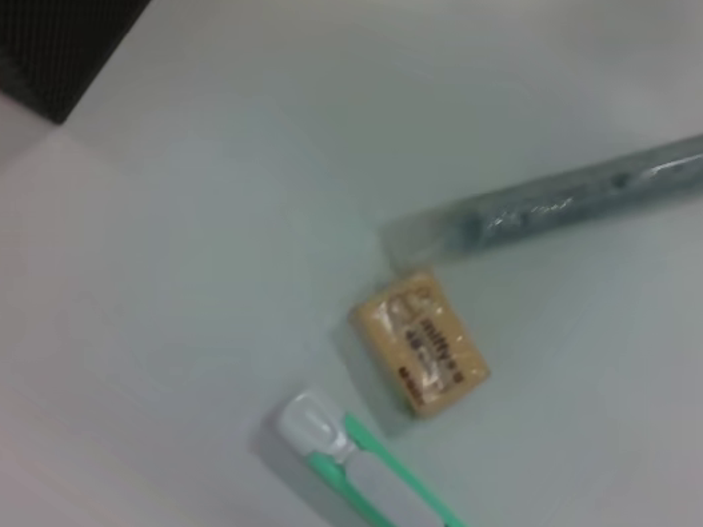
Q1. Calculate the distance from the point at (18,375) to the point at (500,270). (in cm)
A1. 12.5 centimeters or so.

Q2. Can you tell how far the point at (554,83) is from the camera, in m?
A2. About 0.230 meters from the camera.

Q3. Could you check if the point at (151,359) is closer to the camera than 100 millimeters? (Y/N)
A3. N

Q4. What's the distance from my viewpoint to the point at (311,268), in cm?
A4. About 21.1 centimeters.

